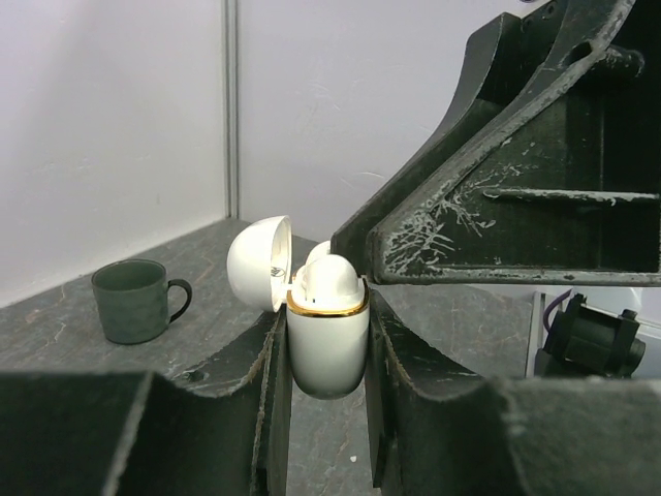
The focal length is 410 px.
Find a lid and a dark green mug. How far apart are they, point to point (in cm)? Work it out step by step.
Lid: pixel (260, 252), depth ≈ 10.3 cm
Dark green mug: pixel (143, 320), depth ≈ 53.0 cm
Gap across the image ≈ 25.3 cm
Depth gap = 53.0 - 10.3 = 42.7 cm
Distance = √(gap across the image² + depth gap²) = √(25.3² + 42.7²) = 49.6 cm
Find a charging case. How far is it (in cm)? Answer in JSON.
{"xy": [324, 297], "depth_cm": 10.5}
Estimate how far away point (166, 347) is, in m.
0.541
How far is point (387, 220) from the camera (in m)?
0.102
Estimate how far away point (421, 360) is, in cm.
8.7
